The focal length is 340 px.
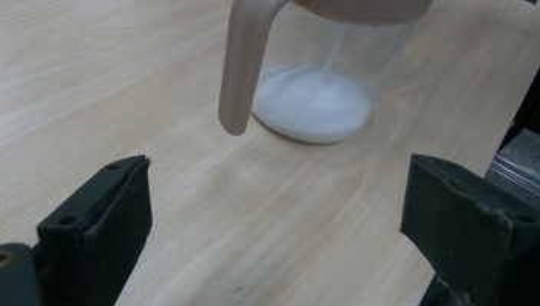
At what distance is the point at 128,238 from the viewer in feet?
0.264

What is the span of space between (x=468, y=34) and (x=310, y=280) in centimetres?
28.6

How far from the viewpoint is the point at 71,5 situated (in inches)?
9.87

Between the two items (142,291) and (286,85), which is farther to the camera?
(286,85)

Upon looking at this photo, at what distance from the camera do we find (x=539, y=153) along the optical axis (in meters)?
1.050

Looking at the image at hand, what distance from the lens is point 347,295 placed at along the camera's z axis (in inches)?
5.56

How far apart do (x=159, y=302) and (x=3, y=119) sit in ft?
0.435

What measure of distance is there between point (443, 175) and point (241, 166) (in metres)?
0.110

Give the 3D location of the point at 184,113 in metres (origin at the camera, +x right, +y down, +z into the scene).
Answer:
(-0.051, -0.023, 0.194)

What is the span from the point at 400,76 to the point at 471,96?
0.170ft

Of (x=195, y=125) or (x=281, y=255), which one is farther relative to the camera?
(x=195, y=125)

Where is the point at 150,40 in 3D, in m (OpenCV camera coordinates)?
(-0.087, -0.081, 0.236)

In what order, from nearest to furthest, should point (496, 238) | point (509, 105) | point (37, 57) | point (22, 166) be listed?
point (496, 238) < point (22, 166) < point (37, 57) < point (509, 105)

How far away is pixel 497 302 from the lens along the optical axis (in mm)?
68

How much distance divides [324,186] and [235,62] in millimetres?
81

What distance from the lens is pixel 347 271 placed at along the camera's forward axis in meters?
0.148

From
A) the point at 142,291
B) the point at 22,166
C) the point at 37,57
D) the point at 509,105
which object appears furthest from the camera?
the point at 509,105

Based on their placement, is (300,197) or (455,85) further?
(455,85)

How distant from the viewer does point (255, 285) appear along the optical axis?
0.451 ft

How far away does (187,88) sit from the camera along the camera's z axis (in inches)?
8.22

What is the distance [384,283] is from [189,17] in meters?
0.233

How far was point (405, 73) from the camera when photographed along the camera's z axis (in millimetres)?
258

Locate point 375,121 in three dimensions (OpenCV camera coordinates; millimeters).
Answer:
(67, -20, 217)
